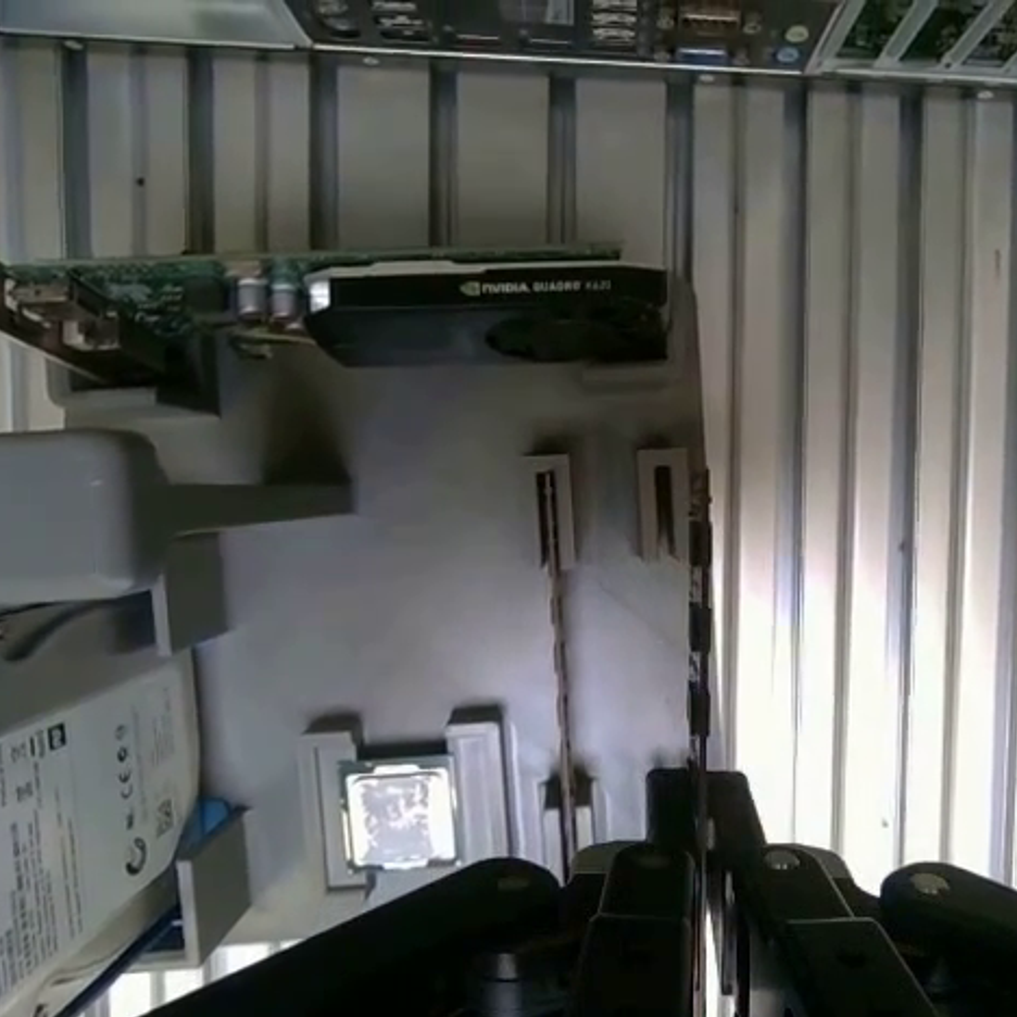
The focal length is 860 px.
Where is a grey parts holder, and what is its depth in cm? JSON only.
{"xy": [64, 516], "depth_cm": 14.1}
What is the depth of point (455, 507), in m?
0.28
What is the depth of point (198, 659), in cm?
27.6
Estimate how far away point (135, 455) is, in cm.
14.6
